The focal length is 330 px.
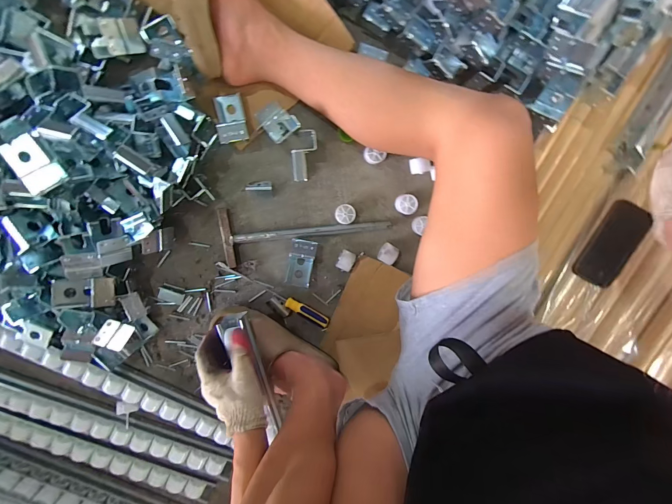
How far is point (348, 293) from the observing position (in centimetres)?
61.9

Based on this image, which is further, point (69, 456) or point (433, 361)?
point (69, 456)

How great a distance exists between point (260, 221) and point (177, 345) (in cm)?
29.0

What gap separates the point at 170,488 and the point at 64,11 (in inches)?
33.20

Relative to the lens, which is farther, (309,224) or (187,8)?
(309,224)

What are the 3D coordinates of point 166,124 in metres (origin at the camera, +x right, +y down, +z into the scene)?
(-0.242, -0.182, 0.466)

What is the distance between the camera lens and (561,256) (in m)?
0.599

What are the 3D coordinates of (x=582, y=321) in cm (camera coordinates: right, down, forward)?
(44.4, 12.5, 58.7)

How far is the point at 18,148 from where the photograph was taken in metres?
0.449

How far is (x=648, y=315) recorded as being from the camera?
0.552 m

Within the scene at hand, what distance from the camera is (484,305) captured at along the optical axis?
45.0 cm

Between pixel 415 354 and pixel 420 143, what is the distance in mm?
308

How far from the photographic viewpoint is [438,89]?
1.463ft

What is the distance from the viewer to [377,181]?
0.591 m

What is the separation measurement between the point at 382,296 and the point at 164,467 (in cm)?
53.6

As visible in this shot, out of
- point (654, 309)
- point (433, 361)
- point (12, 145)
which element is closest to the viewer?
point (433, 361)

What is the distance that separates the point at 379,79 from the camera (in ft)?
1.519

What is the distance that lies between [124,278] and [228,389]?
27.2 cm

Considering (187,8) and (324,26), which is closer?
(187,8)

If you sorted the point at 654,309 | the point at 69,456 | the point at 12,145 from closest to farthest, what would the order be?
the point at 12,145
the point at 654,309
the point at 69,456

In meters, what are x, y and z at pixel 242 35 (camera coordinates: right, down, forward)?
(-0.137, -0.315, 0.475)

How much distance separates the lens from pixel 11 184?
1.427ft

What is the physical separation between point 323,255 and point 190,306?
0.269 m
